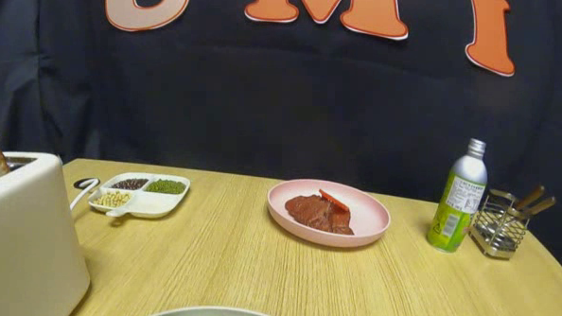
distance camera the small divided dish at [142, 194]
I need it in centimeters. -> 48 cm
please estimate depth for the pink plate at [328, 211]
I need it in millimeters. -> 474 mm
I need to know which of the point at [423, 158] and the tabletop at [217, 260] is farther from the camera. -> the point at [423, 158]
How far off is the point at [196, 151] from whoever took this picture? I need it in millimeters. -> 830 mm
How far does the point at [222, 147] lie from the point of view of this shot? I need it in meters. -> 0.81 m
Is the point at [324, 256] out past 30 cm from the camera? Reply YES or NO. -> YES
